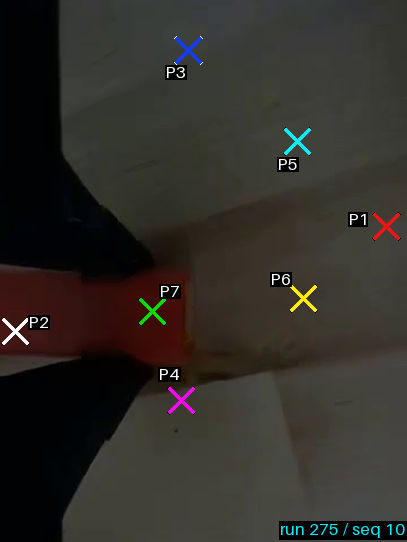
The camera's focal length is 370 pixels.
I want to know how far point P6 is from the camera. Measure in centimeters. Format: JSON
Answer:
{"answer_cm": 9.0}
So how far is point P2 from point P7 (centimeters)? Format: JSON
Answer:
{"answer_cm": 4.2}
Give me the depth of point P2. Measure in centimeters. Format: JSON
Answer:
{"answer_cm": 10.3}
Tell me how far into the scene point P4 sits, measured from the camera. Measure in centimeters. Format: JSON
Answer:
{"answer_cm": 9.6}
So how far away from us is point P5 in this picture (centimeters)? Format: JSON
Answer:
{"answer_cm": 9.2}
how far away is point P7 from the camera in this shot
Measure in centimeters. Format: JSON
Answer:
{"answer_cm": 9.3}
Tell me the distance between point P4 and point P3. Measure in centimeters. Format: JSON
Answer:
{"answer_cm": 9.3}
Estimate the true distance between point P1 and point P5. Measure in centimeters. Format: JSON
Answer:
{"answer_cm": 2.9}
